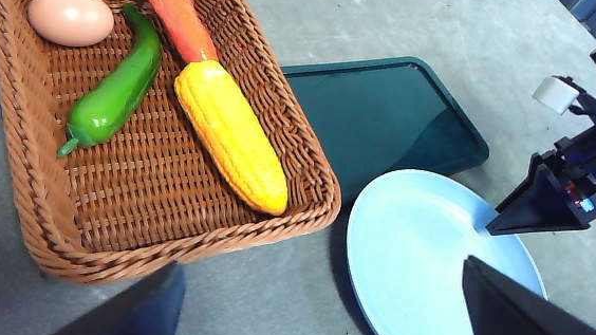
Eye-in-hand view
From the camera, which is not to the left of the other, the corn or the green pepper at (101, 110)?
the corn

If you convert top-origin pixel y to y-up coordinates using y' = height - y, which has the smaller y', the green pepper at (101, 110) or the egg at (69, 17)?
the green pepper

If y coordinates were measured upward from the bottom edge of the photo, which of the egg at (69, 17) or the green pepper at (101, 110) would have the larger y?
the egg

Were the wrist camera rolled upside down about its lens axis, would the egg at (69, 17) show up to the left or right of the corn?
right

